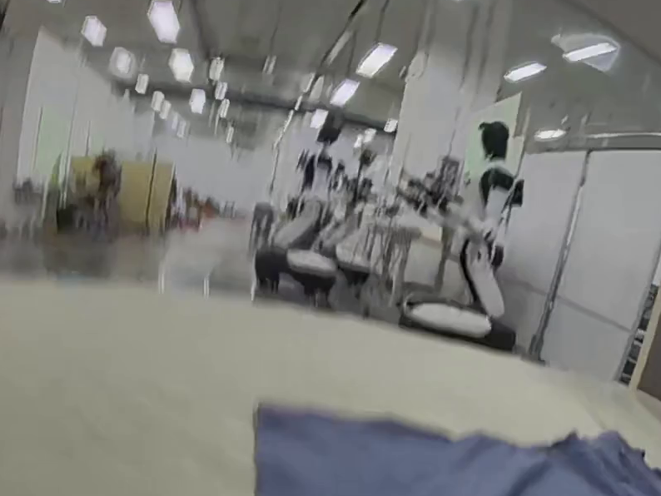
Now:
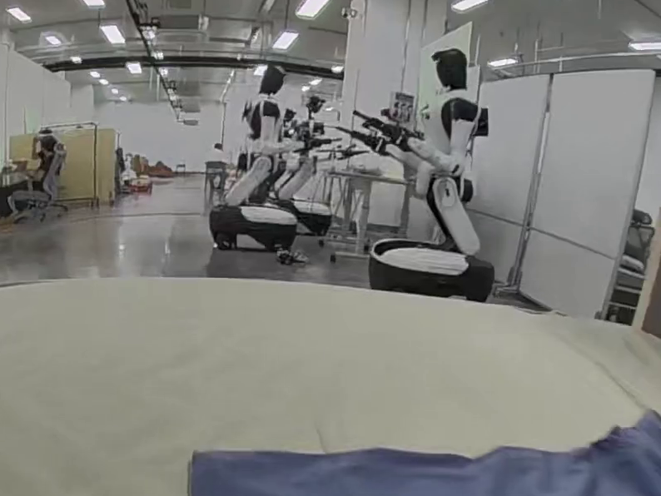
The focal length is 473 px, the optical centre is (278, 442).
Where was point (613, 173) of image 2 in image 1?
[636, 249]
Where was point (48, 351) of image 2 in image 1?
[139, 332]
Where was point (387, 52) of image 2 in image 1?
[439, 116]
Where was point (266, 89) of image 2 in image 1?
[322, 140]
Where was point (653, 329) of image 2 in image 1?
[645, 388]
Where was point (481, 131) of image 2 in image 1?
[516, 201]
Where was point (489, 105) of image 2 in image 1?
[525, 176]
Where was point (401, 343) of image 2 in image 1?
[414, 365]
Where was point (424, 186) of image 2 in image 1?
[459, 248]
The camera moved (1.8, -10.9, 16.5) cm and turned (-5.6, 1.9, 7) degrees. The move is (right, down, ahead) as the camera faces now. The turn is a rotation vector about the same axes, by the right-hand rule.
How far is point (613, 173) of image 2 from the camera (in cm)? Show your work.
Match in image 1: (636, 249)
Lens distortion: too large to triangulate
Depth ≈ 207.6 cm
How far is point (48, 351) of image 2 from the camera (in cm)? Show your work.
Match in image 1: (139, 332)
Lens distortion: too large to triangulate
Depth ≈ 57.8 cm
